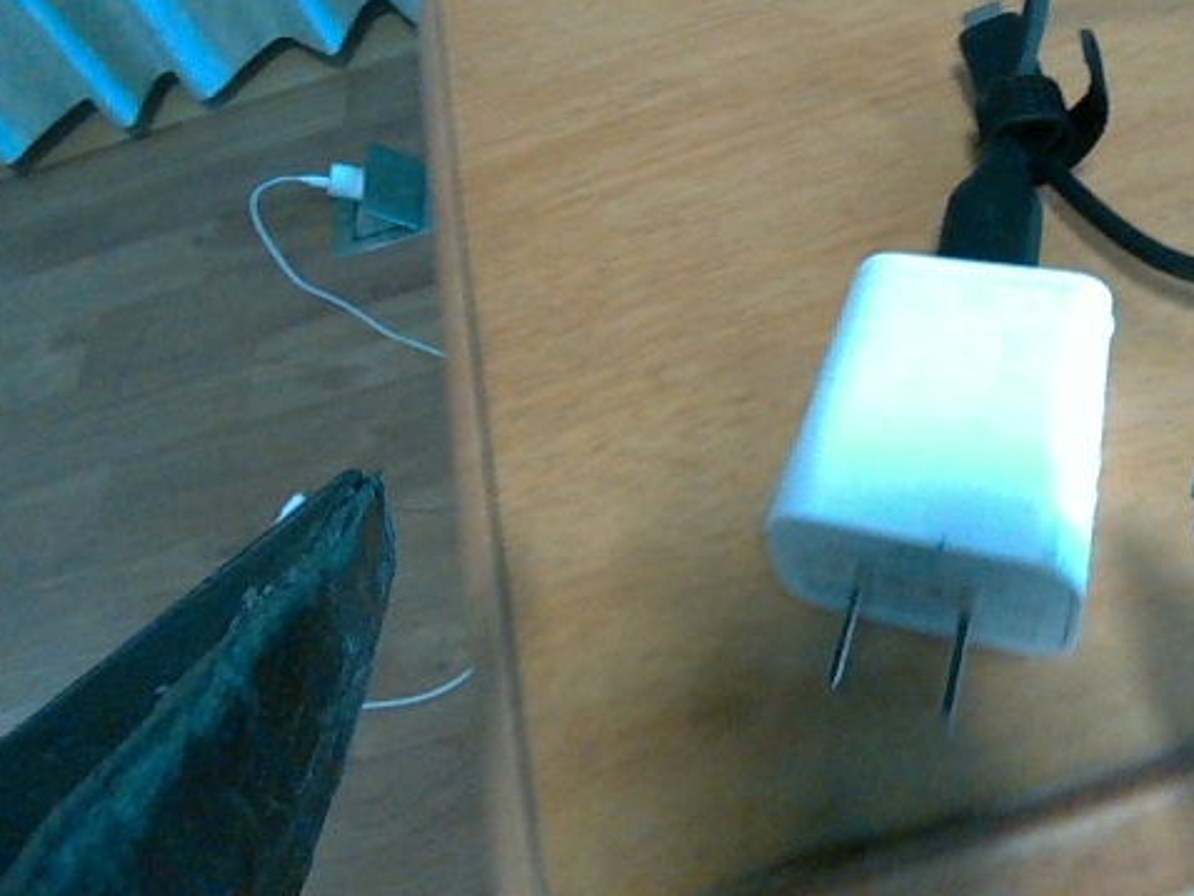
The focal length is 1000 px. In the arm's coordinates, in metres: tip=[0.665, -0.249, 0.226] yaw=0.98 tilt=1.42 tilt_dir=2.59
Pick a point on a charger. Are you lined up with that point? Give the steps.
Charger: at (952, 450)
Where the gripper would land if lowered straight down: (823, 748)
Gap right in the image ≈ 0.022 m
Gap up in the image ≈ 0.019 m
Image right, in the arm's axes = (cos(yaw), sin(yaw)) = (cos(0.98), sin(0.98)) = (0.557, 0.830)
Image up, in the arm's axes = (-sin(yaw), cos(yaw)) = (-0.830, 0.557)
Move = gap right · image right + gap up · image up = 0.022 · (0.557, 0.830) + 0.019 · (-0.830, 0.557) = (-0.004, 0.029) m
Target = tip + move = (0.665, -0.249) + (-0.004, 0.029) = (0.661, -0.220) m
Distance to move = √((-0.004)² + 0.029²) = 0.029 m
Lined up (within 0.02 m)? 0.029 ≥ 0.02, so no
